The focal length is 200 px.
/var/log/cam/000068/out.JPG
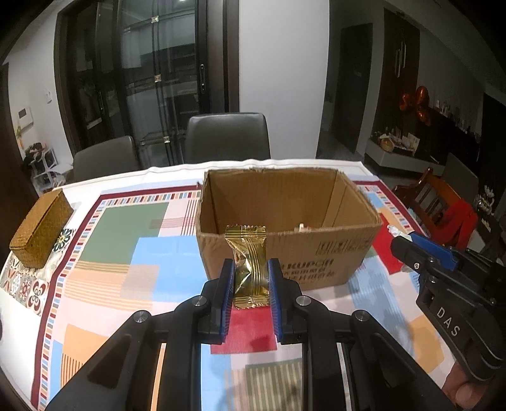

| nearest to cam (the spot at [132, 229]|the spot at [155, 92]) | spot at [132, 229] |
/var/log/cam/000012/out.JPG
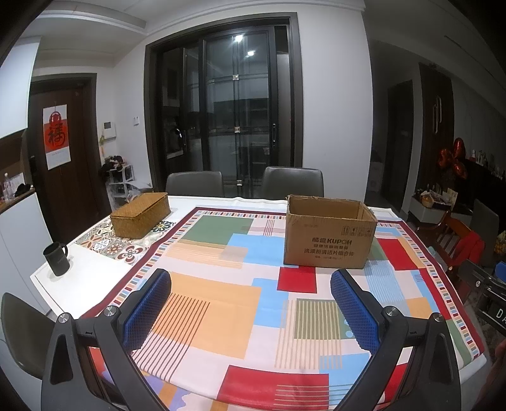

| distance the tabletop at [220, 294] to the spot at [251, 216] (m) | 0.417 |
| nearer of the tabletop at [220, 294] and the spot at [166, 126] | tabletop at [220, 294] |
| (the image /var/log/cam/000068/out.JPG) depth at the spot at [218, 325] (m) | 0.065 |
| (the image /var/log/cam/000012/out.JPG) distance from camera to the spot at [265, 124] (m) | 1.569 |
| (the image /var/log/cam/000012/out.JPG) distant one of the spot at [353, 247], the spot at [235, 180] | spot at [235, 180] |
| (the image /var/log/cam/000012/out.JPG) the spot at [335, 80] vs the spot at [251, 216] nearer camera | spot at [251, 216] |
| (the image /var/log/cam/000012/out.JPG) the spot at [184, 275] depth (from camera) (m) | 0.479 |
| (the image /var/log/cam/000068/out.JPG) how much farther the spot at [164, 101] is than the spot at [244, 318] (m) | 0.887 |
